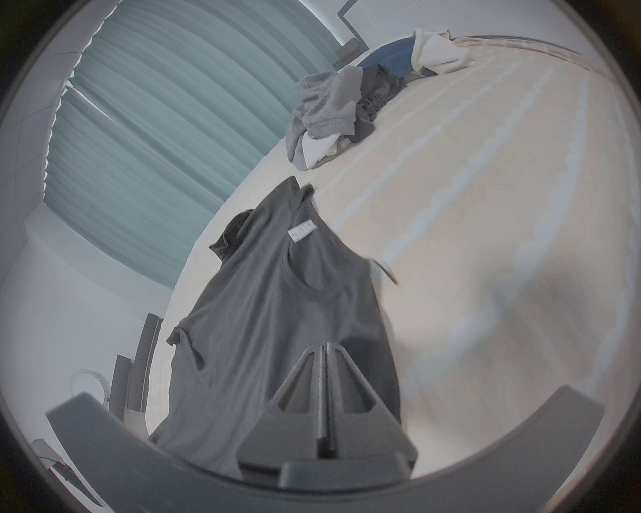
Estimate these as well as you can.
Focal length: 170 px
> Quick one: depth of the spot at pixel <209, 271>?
The spot at pixel <209, 271> lies at roughly 17.9 in from the camera.
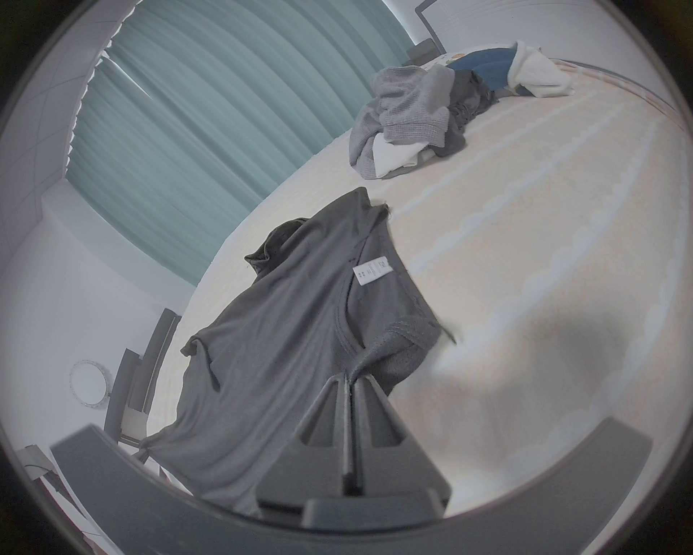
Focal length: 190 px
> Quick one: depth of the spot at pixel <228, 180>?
The spot at pixel <228, 180> lies at roughly 50.8 in from the camera.
